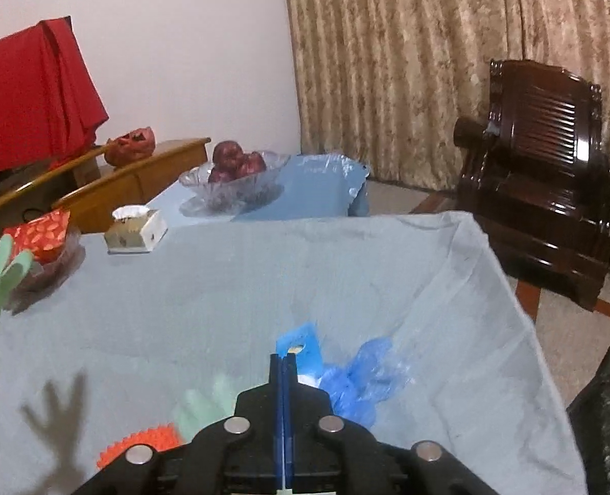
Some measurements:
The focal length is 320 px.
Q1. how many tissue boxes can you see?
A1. just one

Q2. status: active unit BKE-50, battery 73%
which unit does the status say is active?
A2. the active unit is BKE-50.

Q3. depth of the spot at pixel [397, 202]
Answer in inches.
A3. Estimated at 78.9in.

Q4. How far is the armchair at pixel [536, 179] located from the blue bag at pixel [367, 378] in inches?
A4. Looks like 65.8in.

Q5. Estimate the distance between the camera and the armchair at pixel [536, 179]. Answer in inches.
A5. Depth: 51.8in.

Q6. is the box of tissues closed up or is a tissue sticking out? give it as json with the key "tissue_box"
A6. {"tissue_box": "tissue sticking out"}

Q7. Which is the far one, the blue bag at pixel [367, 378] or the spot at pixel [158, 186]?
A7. The spot at pixel [158, 186], I'd say.

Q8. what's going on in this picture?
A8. a gripper is reaching over a cloth-covered table with a few colourful items on it, in a room with patterned curtains and wooden furniture.

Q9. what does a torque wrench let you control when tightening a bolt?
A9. how much torque you apply

